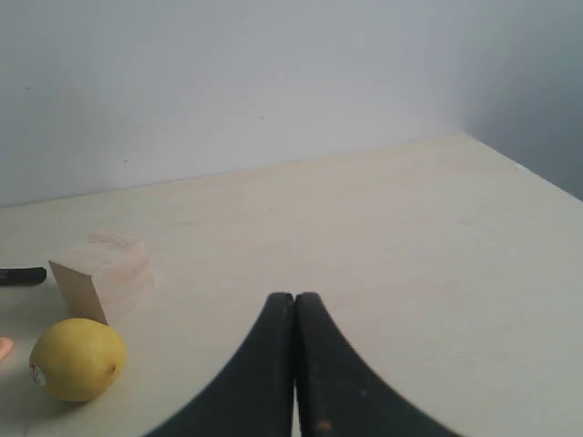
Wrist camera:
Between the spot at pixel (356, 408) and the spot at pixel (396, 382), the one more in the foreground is the spot at pixel (356, 408).
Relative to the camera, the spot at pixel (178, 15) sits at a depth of 22.2 inches.
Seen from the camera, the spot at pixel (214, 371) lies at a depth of 13.7 inches.
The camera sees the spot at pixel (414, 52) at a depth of 25.2 inches.
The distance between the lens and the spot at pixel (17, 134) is 23.8 inches.
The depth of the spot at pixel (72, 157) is 24.8 inches.
